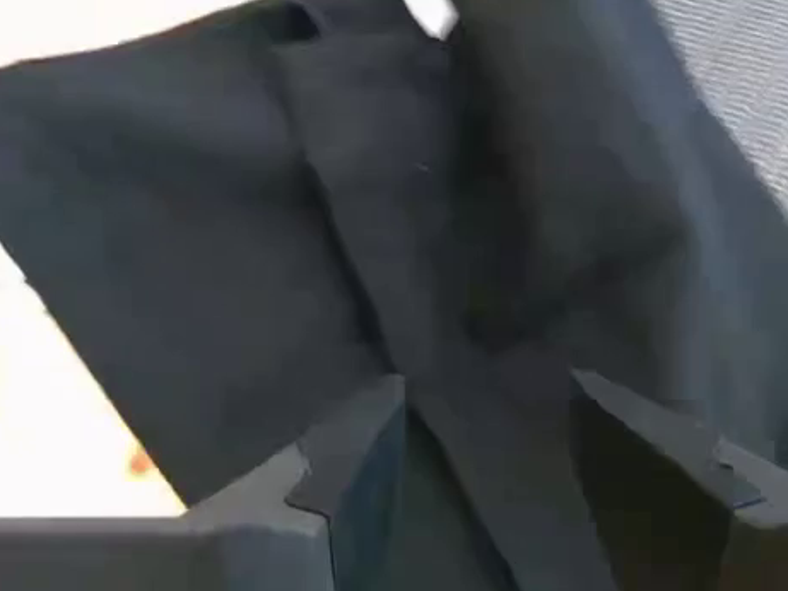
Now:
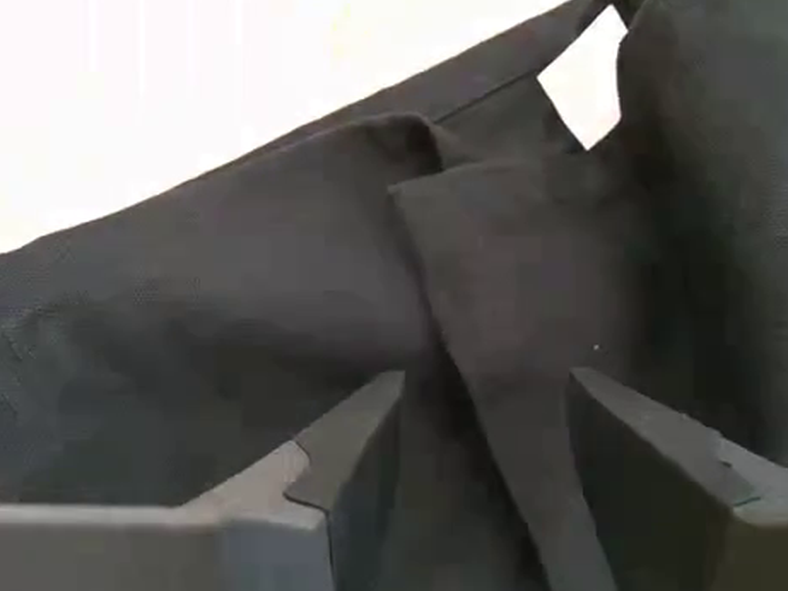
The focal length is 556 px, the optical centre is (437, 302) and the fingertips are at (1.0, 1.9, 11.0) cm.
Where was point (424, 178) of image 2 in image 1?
[298, 44]
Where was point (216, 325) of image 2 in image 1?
[150, 139]
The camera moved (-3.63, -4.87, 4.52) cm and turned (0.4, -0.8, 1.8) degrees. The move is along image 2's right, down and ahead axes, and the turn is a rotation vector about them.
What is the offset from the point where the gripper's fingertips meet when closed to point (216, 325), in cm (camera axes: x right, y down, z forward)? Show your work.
Match in image 1: (150, 139)
Lens distortion: small
Corrected for the turn = (150, 139) rotated by (-0.4, 0.8, -1.8) degrees = (155, 153)
Shift in y = 153 − 325 = -172 px
Pixels from centre = 153 − 302 = -149 px
Depth = (focal length × move down − pixels from centre × move ahead) ÷ shift = (556 × (-4.87) − (-149) × 4.52) ÷ (-172) = (-2707.72 − (-673.48)) ÷ (-172) = -2034.24 ÷ (-172) = 11.8 cm
Right of the camera = (x − centre x) × depth ÷ focal length = (216 − 437) × 11.8 ÷ 556 = -4.7 cm
Down from the camera = (y − centre y) × depth ÷ focal length = (325 − 302) × 11.8 ÷ 556 = 0.5 cm
From the fingertips = (right, down, depth) − fingertips = (-4.7, 0.5, 11.8) − (1.0, 1.9, 11.0) = (-5.7, -1.4, 0.8) cm
Would closing now pinch that exact spot? no
